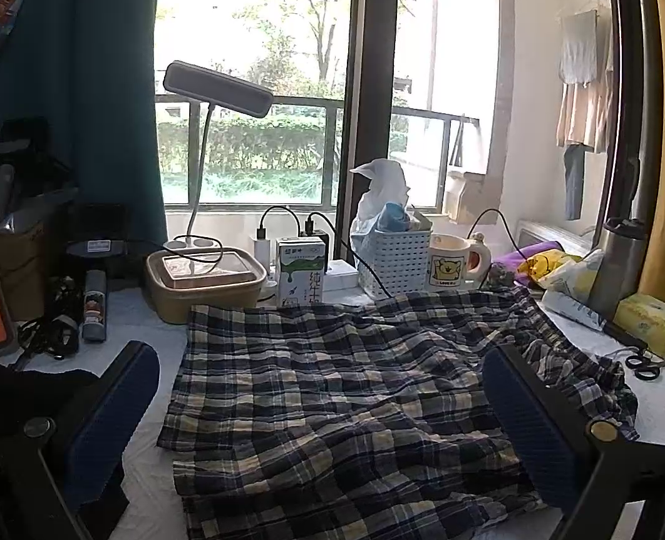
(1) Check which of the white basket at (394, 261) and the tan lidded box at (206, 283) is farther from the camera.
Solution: The white basket.
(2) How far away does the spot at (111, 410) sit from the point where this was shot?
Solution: Approximately 8.0 cm.
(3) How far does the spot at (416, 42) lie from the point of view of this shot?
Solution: Approximately 207.6 cm.
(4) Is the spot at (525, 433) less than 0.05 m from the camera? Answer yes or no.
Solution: No.
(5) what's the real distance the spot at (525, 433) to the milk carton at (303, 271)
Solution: Approximately 45.4 cm.
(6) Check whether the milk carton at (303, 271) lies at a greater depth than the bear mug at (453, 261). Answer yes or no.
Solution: No.
